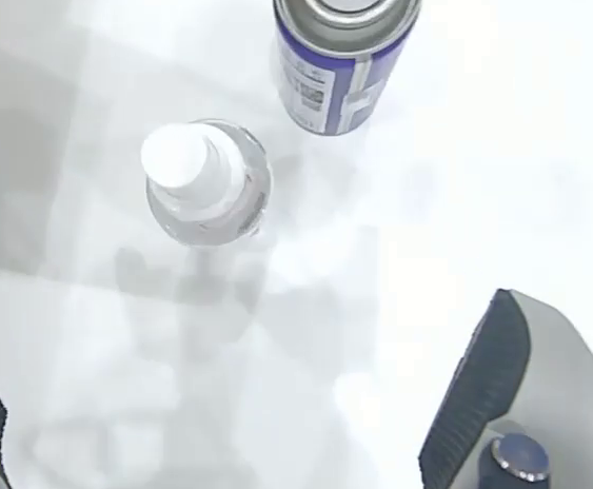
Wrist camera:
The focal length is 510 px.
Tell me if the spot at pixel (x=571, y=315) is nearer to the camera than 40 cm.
yes
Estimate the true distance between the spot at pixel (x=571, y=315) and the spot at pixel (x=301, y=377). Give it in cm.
~13.1 cm
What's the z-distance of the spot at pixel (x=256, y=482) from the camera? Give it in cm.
~25.0 cm
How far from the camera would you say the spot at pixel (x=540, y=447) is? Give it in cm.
~7.7 cm
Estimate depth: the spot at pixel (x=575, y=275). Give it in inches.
~9.7 in
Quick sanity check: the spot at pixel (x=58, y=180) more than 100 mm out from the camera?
yes
